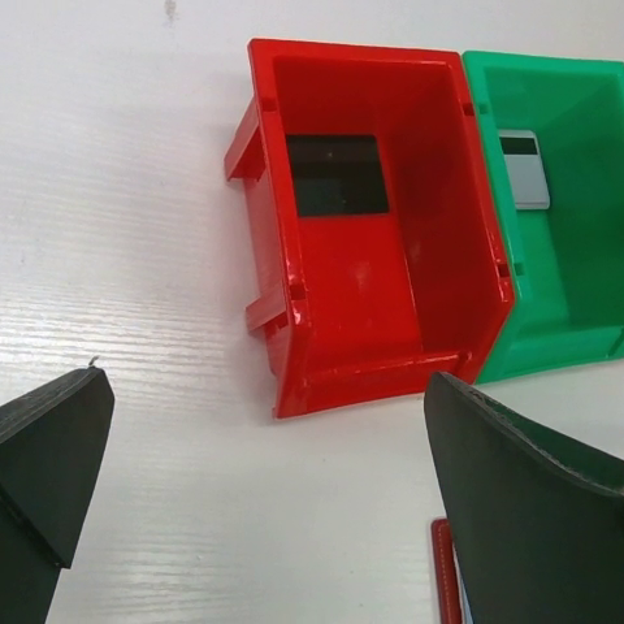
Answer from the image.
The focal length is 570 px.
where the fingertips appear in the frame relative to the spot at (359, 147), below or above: Below
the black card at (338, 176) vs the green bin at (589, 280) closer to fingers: The black card
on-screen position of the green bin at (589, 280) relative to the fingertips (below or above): Above
